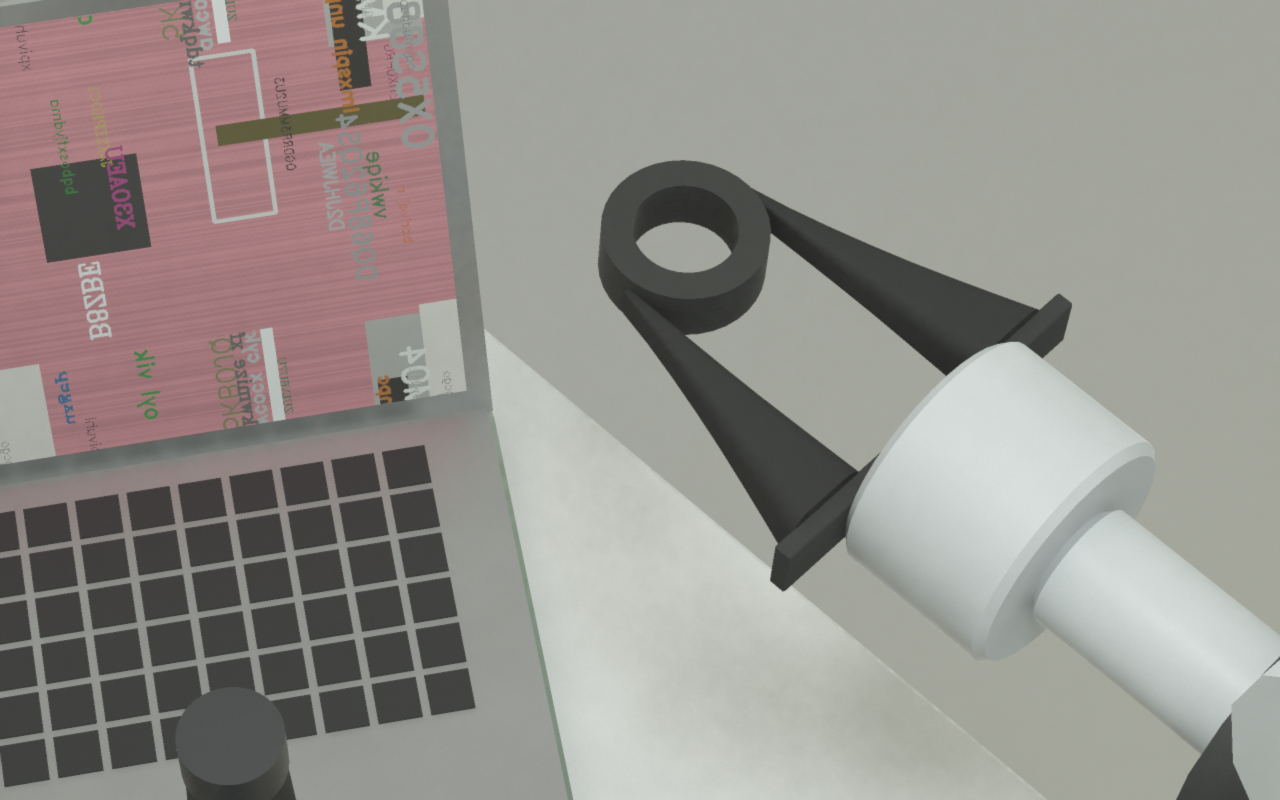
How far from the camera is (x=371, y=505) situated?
1448mm

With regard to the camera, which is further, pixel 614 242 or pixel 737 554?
pixel 737 554

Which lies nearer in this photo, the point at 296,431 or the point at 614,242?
the point at 614,242

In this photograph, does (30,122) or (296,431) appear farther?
(296,431)

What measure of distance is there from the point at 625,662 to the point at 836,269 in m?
0.290

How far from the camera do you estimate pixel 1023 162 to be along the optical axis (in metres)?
2.495

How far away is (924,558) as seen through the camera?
3.665 feet

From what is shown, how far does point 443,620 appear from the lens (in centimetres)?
142.4

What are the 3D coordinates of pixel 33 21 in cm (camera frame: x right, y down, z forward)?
(-20.8, -13.0, 135.3)

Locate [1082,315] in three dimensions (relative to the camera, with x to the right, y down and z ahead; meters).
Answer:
(0.273, -0.052, 2.435)

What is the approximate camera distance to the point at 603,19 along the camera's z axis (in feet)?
8.370

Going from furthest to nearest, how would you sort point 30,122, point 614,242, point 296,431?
point 296,431, point 30,122, point 614,242

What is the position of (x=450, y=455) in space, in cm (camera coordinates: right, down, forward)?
(-7.0, 2.1, 146.1)

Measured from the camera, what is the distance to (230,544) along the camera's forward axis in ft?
4.719

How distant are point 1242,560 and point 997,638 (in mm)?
1242

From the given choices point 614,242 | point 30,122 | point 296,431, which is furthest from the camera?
point 296,431

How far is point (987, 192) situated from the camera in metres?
2.483

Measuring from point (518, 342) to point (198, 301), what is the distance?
3.278 feet

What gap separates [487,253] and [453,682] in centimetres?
106.2

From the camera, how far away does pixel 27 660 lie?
4.633ft

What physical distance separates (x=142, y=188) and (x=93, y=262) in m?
0.034

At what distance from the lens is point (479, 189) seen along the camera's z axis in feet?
8.134

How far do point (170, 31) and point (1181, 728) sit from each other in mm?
461
